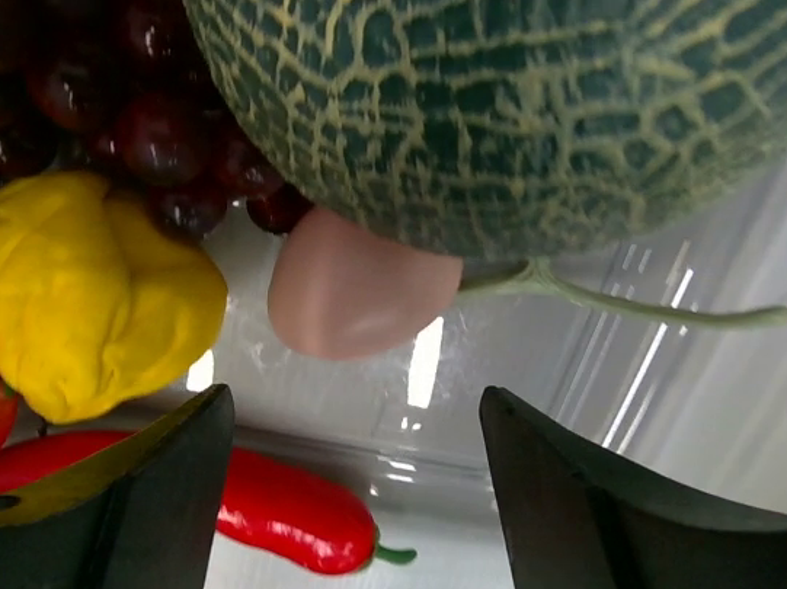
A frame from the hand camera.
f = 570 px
> In standard pixel coordinates, does the green netted melon have a smaller x-coordinate than the yellow fruit seen at (93, 310)?
A: no
B: yes
A
> If this photo were rotated 90 degrees counterclockwise, would the red pepper seen at (284, 511) be below or above the green netted melon?
A: below
B: above
A
> Pushing the yellow fruit seen at (93, 310) from its right side in the image, would it travel toward the edge or the middle of the photo?
A: the middle
B: the edge
B
> Tearing strips off a print of this image starting at its top, which of the red pepper seen at (284, 511) or the green netted melon is torn away first?
A: the green netted melon
B: the red pepper
A
> A curtain is lowered over the photo from its top edge. Which of the yellow fruit seen at (93, 310) or the red pepper seen at (284, 511) gets covered first?
A: the red pepper
B: the yellow fruit
B
